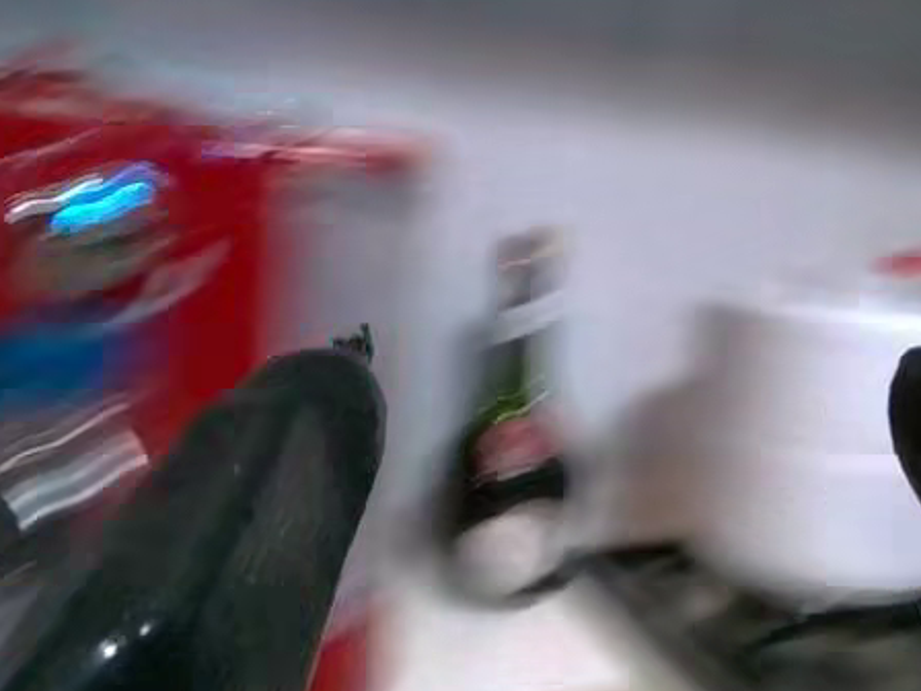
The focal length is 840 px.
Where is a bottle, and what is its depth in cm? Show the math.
Location: (506, 531)
Edges: (504, 605), (516, 235)
Apparent size = √((516 - 504)² + (605 - 235)²) = 370 px
Physical size ≈ 23.7 cm
Depth = focal length · physical size / apparent size = 840 · 23.7 / 370 = 53.8 cm
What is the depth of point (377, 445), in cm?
9.8
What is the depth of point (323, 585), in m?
0.08
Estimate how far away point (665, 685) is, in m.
0.46
